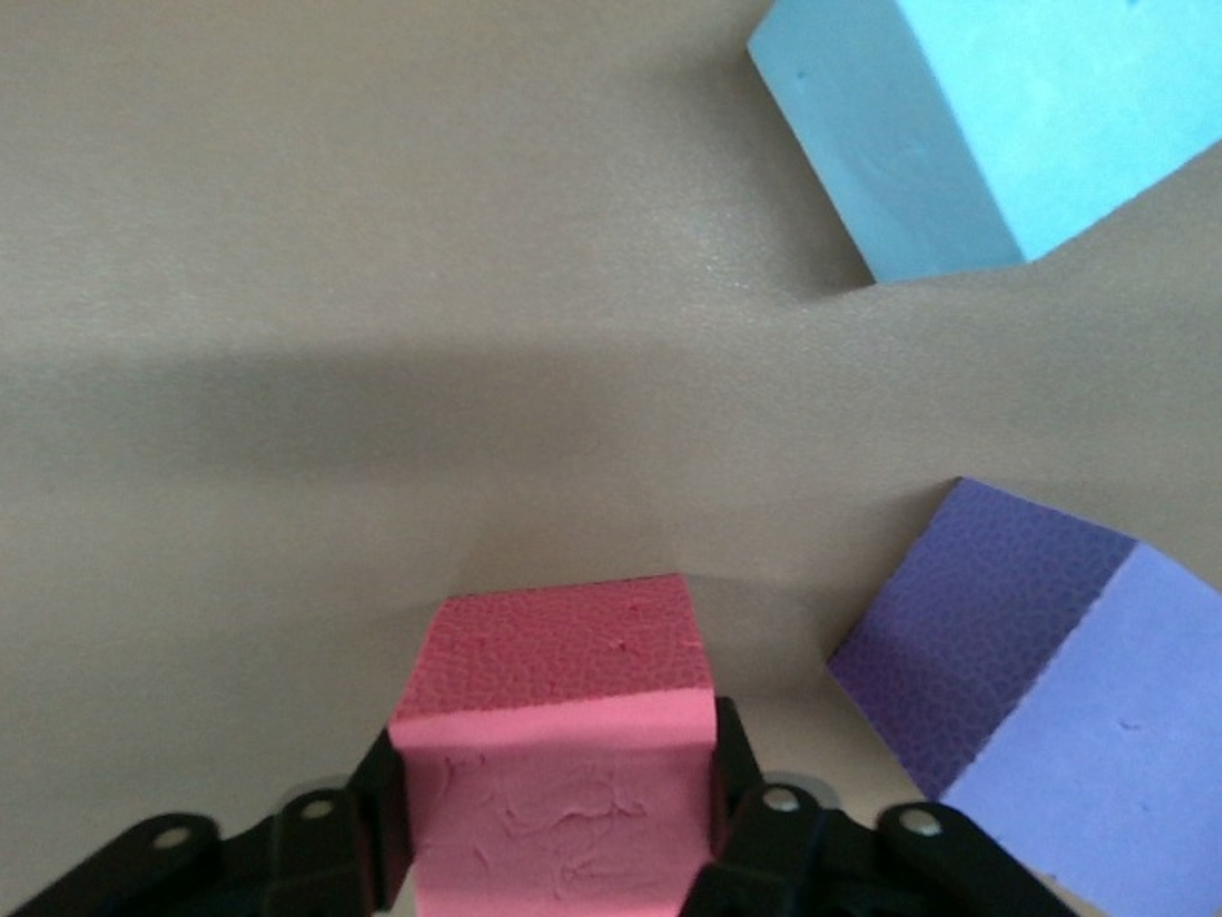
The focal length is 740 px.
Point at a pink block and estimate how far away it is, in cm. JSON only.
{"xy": [554, 725], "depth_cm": 12.7}
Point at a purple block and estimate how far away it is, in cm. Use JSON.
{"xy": [1033, 660], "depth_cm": 13.0}
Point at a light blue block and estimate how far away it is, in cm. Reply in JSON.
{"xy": [974, 132], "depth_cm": 11.0}
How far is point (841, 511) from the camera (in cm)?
17.9
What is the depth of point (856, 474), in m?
0.18
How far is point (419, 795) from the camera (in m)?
0.13
